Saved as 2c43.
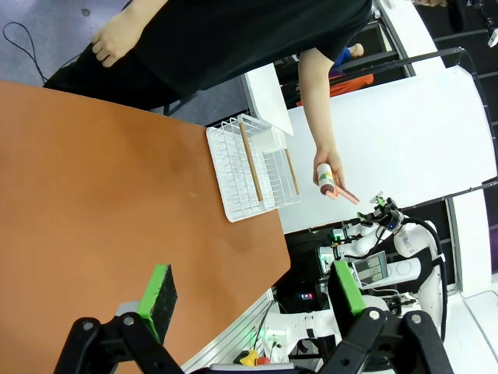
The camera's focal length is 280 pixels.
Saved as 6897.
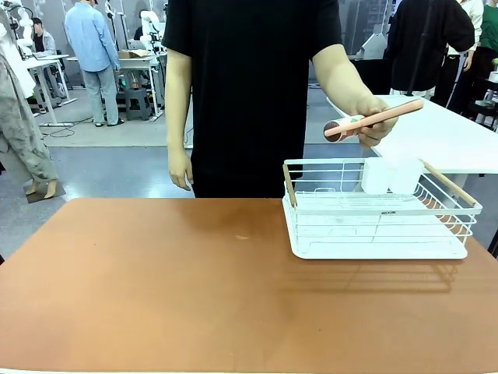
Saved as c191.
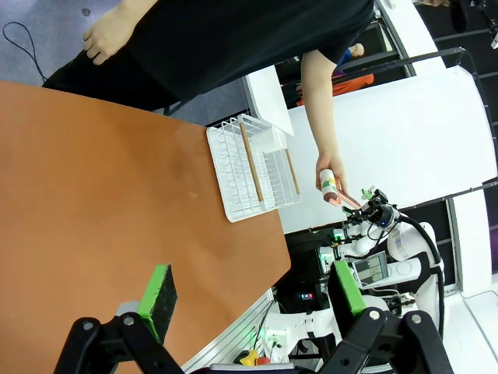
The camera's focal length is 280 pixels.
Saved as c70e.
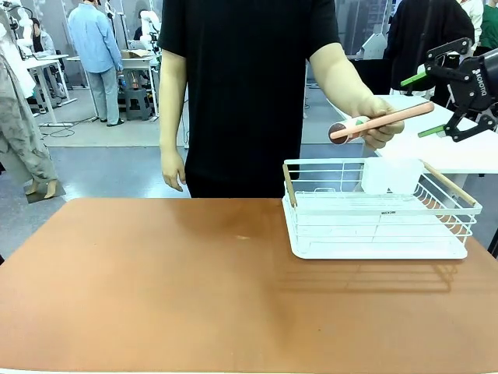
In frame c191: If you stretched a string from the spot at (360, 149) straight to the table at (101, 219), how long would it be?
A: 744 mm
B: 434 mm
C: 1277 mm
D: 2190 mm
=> D
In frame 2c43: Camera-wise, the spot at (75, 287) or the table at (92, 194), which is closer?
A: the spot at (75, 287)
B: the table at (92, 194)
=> A
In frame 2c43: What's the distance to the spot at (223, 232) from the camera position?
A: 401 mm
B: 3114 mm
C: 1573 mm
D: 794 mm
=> D
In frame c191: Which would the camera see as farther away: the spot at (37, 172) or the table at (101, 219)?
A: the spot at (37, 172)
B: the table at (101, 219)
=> B
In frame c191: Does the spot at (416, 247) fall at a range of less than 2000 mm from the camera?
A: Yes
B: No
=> A
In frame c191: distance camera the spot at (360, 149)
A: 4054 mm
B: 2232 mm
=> B
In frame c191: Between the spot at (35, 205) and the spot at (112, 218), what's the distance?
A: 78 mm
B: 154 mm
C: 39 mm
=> B
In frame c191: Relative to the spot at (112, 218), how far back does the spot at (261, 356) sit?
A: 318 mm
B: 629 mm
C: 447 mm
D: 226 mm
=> C
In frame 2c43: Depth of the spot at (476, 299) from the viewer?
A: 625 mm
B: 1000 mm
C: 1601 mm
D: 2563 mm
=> D
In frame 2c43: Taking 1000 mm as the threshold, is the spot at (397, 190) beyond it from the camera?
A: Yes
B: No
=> A
